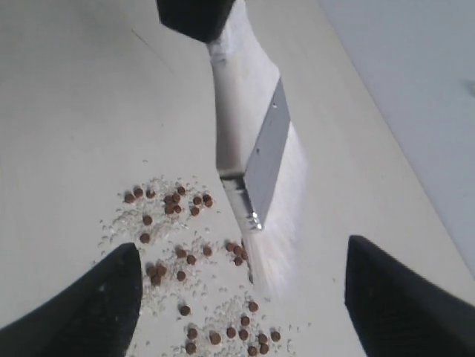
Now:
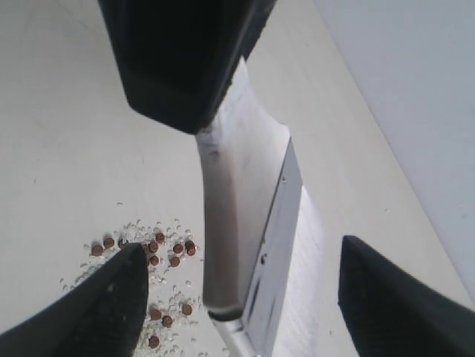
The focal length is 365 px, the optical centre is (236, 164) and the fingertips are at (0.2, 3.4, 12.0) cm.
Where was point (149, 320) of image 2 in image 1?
[176, 258]
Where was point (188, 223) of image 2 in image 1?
[204, 180]
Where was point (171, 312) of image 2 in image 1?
[194, 253]
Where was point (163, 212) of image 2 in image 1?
[183, 170]
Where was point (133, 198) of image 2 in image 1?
[156, 157]
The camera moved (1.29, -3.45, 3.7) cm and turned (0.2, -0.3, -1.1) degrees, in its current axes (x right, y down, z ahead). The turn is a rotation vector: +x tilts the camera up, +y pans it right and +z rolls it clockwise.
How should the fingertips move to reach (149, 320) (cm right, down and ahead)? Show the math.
Match in image 1: (176, 258)
Lens distortion: small
Without the rotation = (176, 258) rotated by (-0.2, 0.3, 1.1) degrees = (176, 258)
Parallax in y = 258 − 320 = -62 px
Pixels from centre = 258 − 164 = 94 px
Depth = (focal length × move down − pixels from centre × move ahead) ÷ parallax = (365 × (-3.45) − 94 × 3.7) ÷ (-62) = (-1259.25 − 347.8) ÷ (-62) = -1607.05 ÷ (-62) = 25.9 cm
Right of the camera = (x − centre x) × depth ÷ focal length = (149 − 236) × 25.9 ÷ 365 = -6.2 cm
Down from the camera = (y − centre y) × depth ÷ focal length = (320 − 164) × 25.9 ÷ 365 = 11.1 cm
Offset = (right, down, depth) − fingertips = (-6.2, 11.1, 25.9) − (0.2, 3.4, 12.0) = (-6.4, 7.7, 13.9) cm
Would closing now pinch that exact spot? no
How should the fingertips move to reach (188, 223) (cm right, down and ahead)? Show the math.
Match in image 1: (204, 180)
Lens distortion: small
Without the rotation = (204, 180) rotated by (-0.2, 0.3, 1.1) degrees = (206, 181)
Parallax in y = 181 − 223 = -42 px
Pixels from centre = 181 − 164 = 17 px
Depth = (focal length × move down − pixels from centre × move ahead) ÷ parallax = (365 × (-3.45) − 17 × 3.7) ÷ (-42) = (-1259.25 − 62.9) ÷ (-42) = -1322.15 ÷ (-42) = 31.5 cm
Right of the camera = (x − centre x) × depth ÷ focal length = (188 − 236) × 31.5 ÷ 365 = -4.1 cm
Down from the camera = (y − centre y) × depth ÷ focal length = (223 − 164) × 31.5 ÷ 365 = 5.1 cm
Offset = (right, down, depth) − fingertips = (-4.1, 5.1, 31.5) − (0.2, 3.4, 12.0) = (-4.3, 1.7, 19.5) cm
Would closing now pinch that exact spot? no
